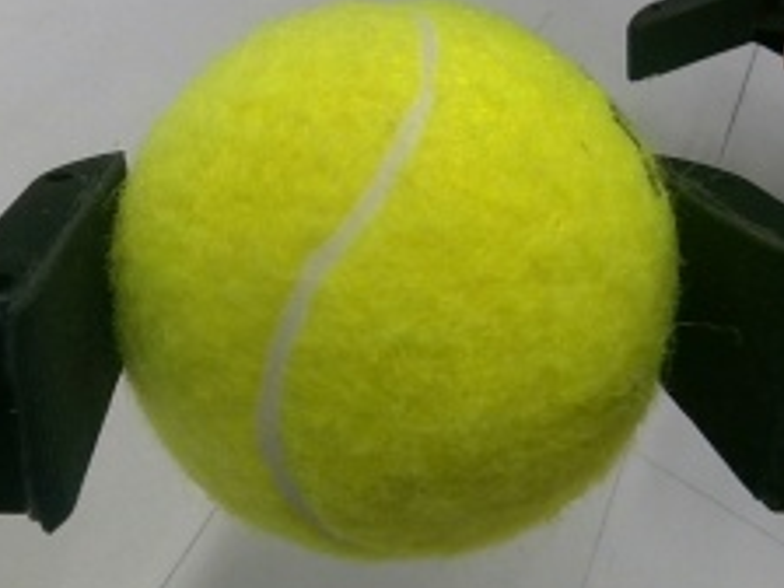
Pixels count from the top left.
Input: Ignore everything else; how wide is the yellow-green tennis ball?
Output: Approx. 2.6 inches
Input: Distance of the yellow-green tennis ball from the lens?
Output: Approx. 2.9 inches
